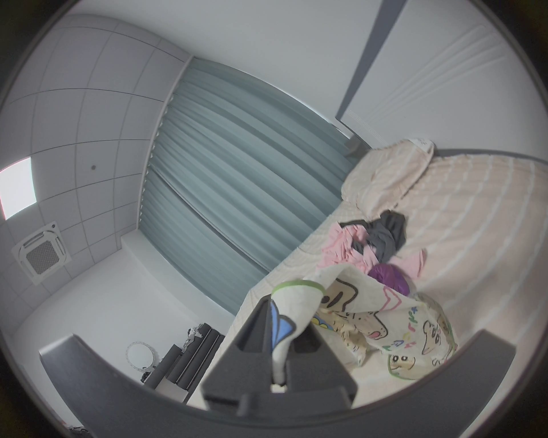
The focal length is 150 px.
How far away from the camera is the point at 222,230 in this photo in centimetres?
186.3

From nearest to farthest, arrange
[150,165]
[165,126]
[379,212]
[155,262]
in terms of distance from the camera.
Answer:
[379,212], [165,126], [150,165], [155,262]

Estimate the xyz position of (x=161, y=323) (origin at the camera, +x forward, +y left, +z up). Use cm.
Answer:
(191.1, 201.1, -188.1)

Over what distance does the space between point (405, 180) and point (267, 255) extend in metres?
1.598

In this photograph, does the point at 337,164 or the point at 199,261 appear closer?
the point at 337,164

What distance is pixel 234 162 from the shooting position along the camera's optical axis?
4.997 feet

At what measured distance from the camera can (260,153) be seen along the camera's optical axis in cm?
142.2

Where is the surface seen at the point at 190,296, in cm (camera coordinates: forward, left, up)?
(234.4, 155.5, -144.2)

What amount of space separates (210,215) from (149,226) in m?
1.694

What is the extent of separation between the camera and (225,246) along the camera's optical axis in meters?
1.936

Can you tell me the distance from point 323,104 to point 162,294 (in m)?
3.681

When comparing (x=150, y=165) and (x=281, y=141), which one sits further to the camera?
(x=150, y=165)

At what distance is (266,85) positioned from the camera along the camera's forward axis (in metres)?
1.172

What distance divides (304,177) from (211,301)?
273.3cm

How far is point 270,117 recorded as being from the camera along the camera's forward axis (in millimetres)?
1286

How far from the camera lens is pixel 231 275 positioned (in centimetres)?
210.2

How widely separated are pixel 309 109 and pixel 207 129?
45.17 inches

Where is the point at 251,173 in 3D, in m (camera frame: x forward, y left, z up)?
(1.517, 0.228, 0.483)

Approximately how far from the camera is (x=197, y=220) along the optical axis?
6.304 feet

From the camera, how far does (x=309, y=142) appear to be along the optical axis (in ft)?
4.271

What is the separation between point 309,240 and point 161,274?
279.8 centimetres

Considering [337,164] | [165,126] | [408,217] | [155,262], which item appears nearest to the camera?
[408,217]

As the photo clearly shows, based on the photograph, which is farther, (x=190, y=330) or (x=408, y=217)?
(x=190, y=330)
